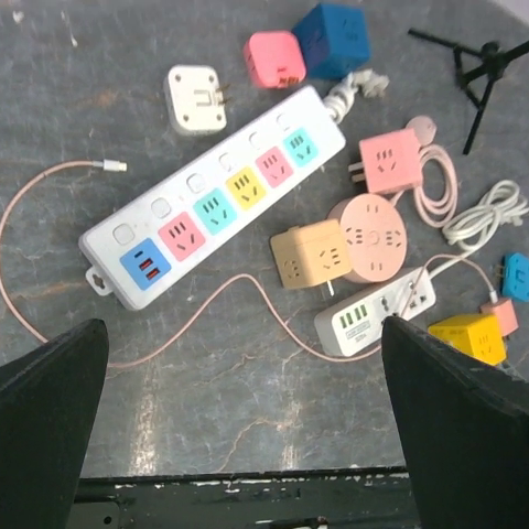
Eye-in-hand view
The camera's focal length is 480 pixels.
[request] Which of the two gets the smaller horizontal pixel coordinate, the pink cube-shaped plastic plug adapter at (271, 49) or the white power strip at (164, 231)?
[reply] the white power strip
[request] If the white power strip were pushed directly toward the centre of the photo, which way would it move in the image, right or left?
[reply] right
